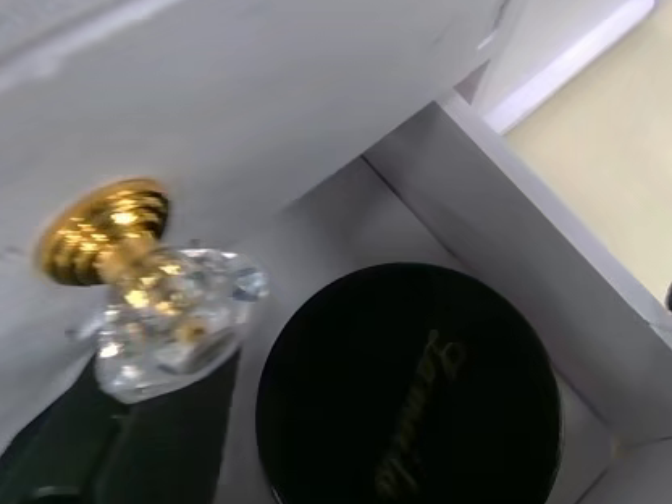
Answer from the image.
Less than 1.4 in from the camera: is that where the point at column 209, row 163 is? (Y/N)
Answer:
N
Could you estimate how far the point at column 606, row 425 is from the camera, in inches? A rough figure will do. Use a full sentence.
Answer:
Seen from the camera, the point at column 606, row 425 lies at a depth of 6 in.
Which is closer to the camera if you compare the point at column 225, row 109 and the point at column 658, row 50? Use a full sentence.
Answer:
Checking the point at column 225, row 109 against the point at column 658, row 50, the one with less depth is the point at column 225, row 109.
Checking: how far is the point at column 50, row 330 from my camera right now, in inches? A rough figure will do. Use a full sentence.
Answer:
Measured from the camera, the point at column 50, row 330 is 3 in away.
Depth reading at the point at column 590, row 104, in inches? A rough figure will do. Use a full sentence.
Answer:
The image puts the point at column 590, row 104 at a depth of 8 in.
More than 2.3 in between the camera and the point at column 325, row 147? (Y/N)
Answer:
Y
